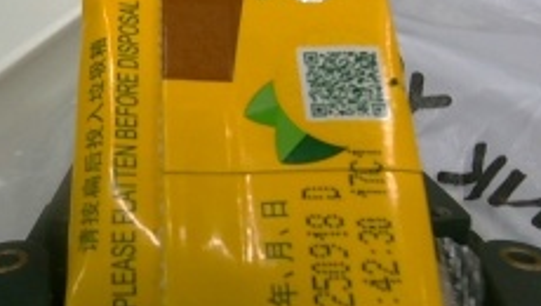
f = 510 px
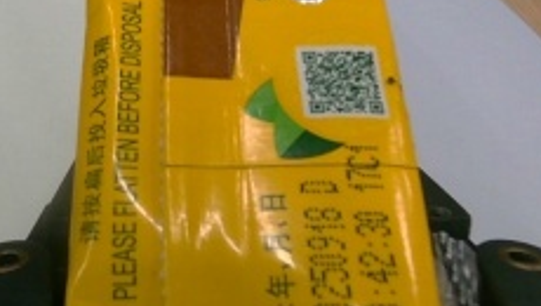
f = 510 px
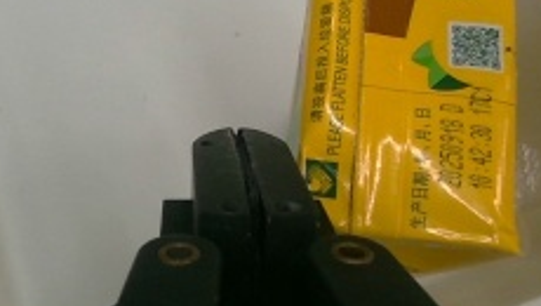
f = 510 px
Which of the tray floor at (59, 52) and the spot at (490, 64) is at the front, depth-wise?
spot at (490, 64)
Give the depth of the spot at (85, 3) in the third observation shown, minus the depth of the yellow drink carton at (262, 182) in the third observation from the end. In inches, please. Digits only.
6
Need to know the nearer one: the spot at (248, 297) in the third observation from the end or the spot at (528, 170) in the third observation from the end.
spot at (248, 297) in the third observation from the end
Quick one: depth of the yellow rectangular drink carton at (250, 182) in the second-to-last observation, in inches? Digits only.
3
